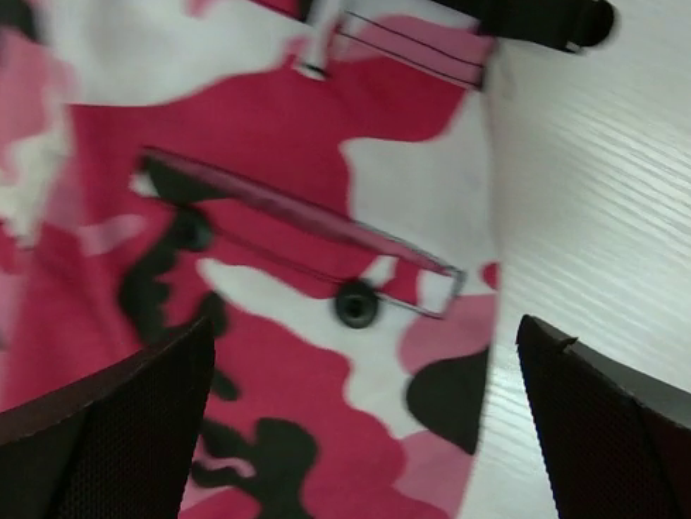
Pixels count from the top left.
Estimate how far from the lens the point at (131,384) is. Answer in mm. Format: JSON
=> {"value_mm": 101}
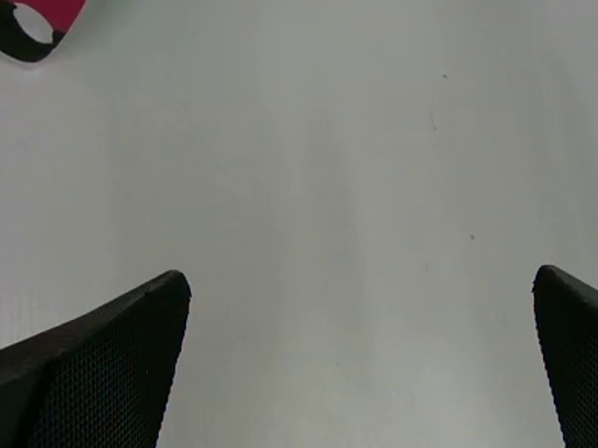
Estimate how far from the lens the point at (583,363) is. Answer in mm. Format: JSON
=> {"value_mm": 110}
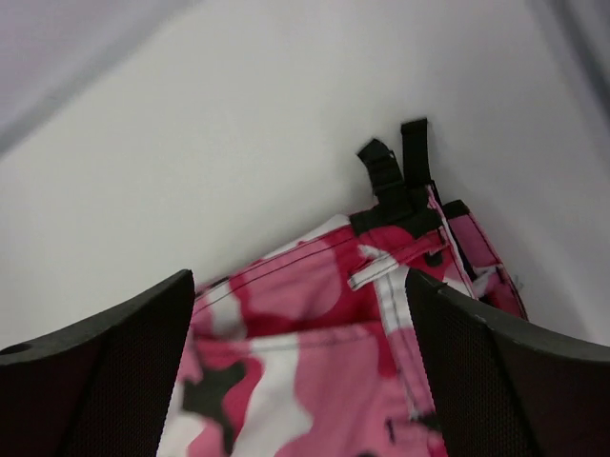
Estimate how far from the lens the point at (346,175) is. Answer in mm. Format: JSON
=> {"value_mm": 240}
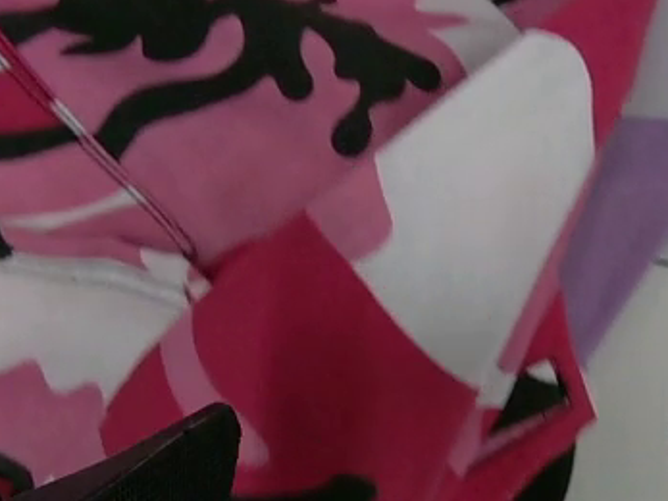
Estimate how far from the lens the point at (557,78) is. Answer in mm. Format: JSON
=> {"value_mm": 183}
